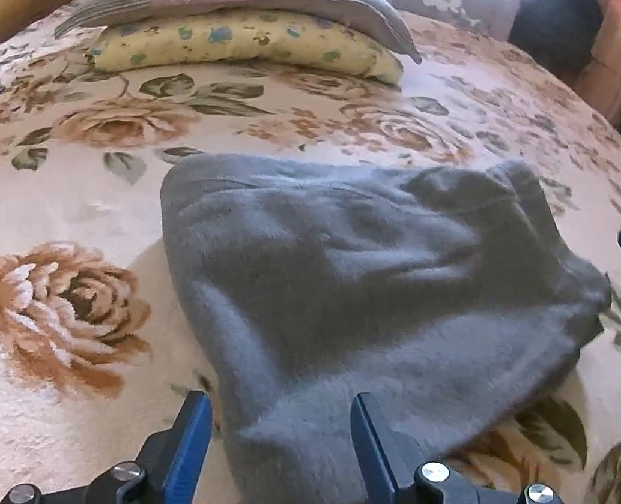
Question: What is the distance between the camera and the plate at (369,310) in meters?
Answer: I can't spot any plate.

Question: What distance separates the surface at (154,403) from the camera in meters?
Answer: Roughly 0.179 m.

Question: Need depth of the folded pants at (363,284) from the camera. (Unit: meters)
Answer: 0.203 m or so.

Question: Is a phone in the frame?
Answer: No

